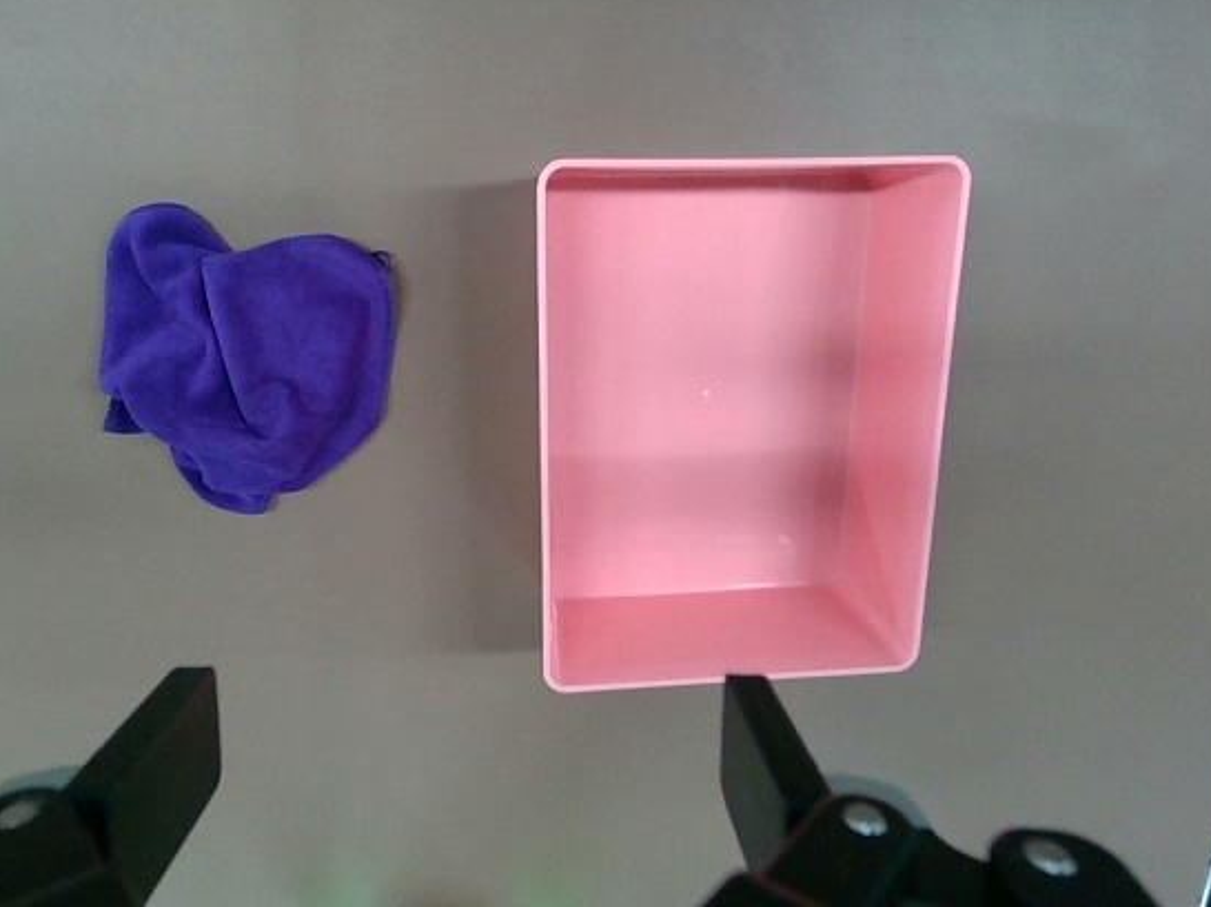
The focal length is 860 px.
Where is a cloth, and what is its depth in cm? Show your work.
Pixel: (247, 358)
Edges: (102, 337), (387, 394)
Size in the image = √((387 − 102)² + (394 − 337)²) = 291 px
Actual size ≈ 18.3 cm
Distance from the camera = focal length × actual size / size in the image = 860 × 18.3 / 291 = 54.1 cm
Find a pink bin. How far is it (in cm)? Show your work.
Pixel: (748, 313)
Edges: (542, 425), (942, 423)
Size in the image = √((942 − 542)² + (425 − 423)²) = 400 px
Actual size ≈ 25.1 cm
Distance from the camera = focal length × actual size / size in the image = 860 × 25.1 / 400 = 54.0 cm
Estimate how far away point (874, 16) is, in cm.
54.2
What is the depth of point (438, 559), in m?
0.613
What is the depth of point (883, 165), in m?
0.477
